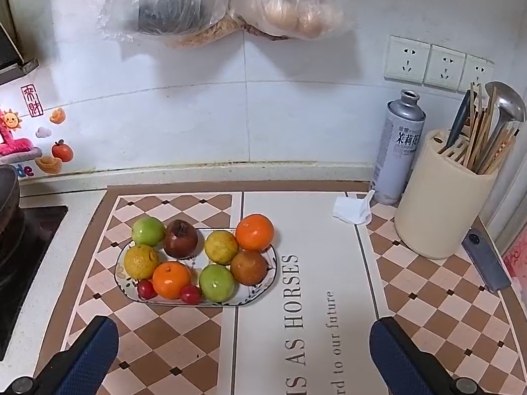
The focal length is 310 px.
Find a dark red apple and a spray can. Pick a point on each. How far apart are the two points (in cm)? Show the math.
Dark red apple: pixel (182, 237), depth ~ 50.4 cm
Spray can: pixel (405, 119), depth ~ 48.2 cm
Gap in the image plane ~ 44.8 cm
Depth gap = 50.4 - 48.2 = 2.2 cm
Distance = sqrt(gap in the image plane**2 + depth gap**2) = sqrt(44.8**2 + 2.2**2) = 44.9 cm
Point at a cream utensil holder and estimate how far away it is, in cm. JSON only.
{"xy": [444, 196], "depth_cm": 42.9}
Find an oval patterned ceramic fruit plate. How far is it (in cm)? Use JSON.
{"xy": [246, 294], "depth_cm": 48.6}
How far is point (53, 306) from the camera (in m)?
0.49
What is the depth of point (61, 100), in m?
0.54
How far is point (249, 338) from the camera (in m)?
0.45
